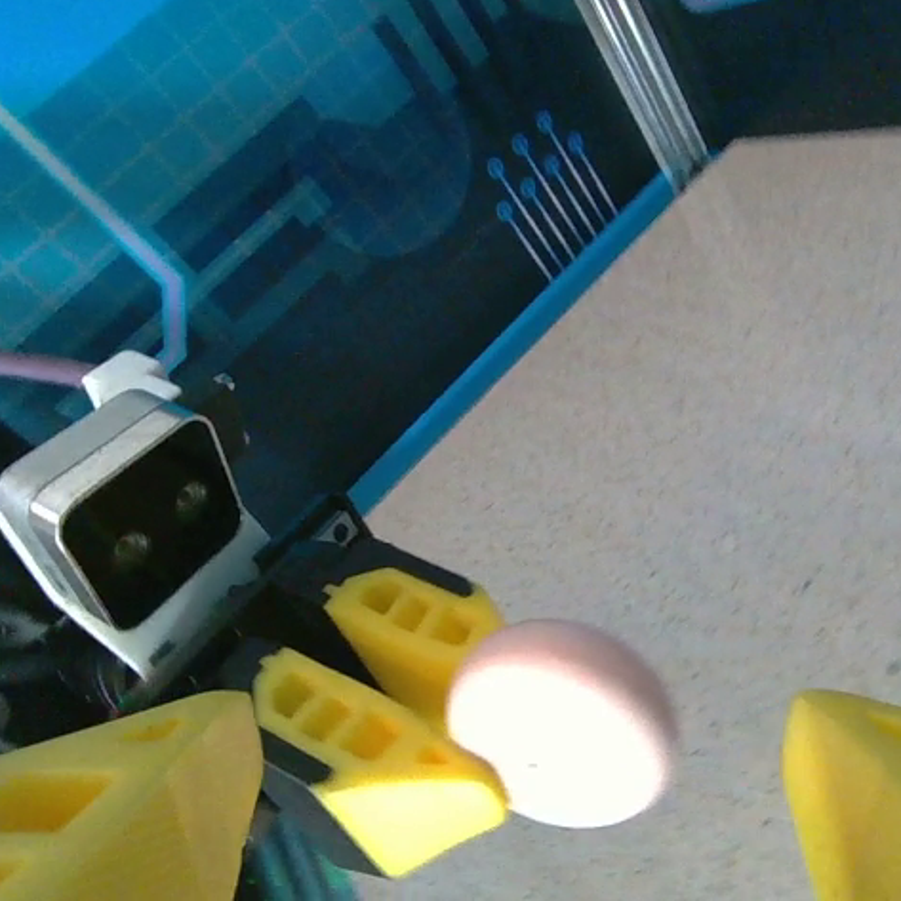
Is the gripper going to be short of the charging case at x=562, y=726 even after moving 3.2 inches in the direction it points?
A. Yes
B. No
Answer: B
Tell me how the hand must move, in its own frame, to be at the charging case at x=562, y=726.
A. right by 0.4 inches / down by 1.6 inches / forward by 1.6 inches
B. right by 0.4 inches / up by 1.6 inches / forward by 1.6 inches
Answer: A
